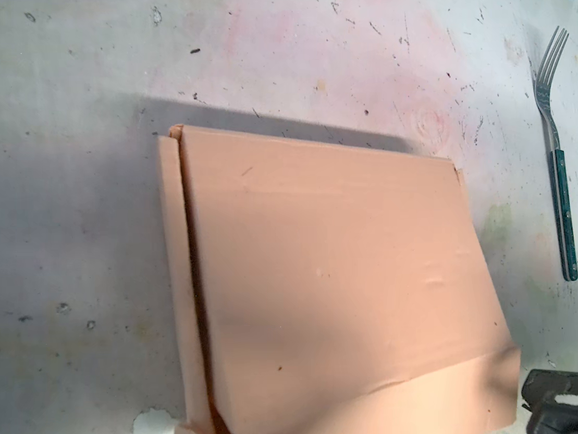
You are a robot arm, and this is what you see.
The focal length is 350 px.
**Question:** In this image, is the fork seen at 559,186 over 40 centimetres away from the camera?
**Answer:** No

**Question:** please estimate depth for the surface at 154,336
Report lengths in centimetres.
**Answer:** 15.7 centimetres

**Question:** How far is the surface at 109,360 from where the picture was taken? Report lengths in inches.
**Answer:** 5.9 inches

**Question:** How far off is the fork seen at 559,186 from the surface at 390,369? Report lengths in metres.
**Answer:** 0.291 metres

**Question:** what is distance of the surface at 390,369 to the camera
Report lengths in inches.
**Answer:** 5.0 inches

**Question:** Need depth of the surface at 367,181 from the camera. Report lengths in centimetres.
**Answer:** 16.9 centimetres

